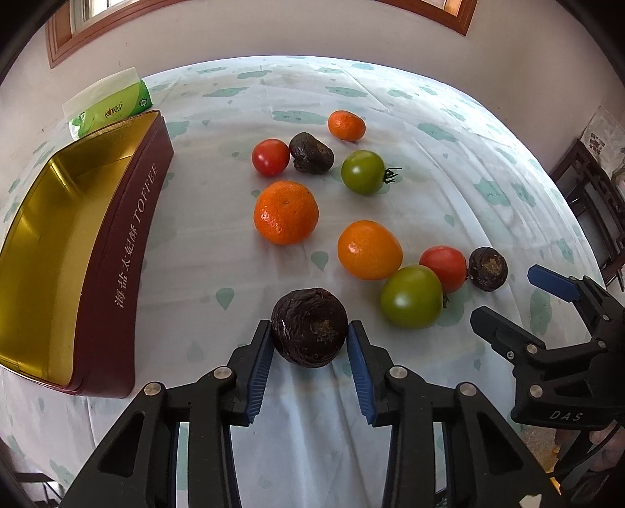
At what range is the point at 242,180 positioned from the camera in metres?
0.18

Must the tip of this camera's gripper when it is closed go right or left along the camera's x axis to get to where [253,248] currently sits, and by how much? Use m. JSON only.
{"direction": "left", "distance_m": 0.037}

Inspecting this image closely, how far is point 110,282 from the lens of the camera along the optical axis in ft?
0.32

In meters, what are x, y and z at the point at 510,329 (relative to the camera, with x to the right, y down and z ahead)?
(0.107, 0.034, 0.093)

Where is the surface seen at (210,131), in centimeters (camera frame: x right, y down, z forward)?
(-11.1, -14.8, 21.8)

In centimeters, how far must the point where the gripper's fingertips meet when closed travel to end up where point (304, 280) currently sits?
3.1

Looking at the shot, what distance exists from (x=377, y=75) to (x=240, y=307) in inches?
21.23

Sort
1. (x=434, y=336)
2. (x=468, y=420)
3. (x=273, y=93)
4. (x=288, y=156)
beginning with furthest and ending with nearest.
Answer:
(x=273, y=93)
(x=288, y=156)
(x=434, y=336)
(x=468, y=420)

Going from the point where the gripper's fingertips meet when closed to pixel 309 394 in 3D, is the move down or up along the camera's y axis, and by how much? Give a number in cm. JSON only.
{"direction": "down", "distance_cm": 3.4}

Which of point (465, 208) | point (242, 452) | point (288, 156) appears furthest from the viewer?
point (465, 208)

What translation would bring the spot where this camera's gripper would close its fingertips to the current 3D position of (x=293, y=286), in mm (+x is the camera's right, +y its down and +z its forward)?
(-10, -22, 14)

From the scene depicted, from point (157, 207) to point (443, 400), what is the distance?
0.712 feet

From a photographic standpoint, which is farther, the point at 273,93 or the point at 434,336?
the point at 273,93

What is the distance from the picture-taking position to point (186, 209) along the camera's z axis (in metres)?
0.17

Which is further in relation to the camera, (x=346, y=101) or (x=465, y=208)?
(x=346, y=101)

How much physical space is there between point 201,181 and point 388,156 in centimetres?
18.2

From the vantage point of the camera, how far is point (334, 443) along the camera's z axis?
0.10 m

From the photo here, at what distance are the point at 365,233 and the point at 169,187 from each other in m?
0.17

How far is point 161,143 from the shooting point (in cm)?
16.4

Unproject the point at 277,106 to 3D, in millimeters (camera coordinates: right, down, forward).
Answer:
(-42, -200, 254)

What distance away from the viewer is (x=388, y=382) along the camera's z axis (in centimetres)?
7.2

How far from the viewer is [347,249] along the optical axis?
0.13 meters

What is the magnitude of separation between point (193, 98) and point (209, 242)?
0.928 feet

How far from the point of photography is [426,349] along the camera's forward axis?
13.3 cm

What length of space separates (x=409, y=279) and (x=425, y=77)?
0.70 meters

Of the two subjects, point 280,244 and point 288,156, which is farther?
point 288,156

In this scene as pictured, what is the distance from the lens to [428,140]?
0.25m
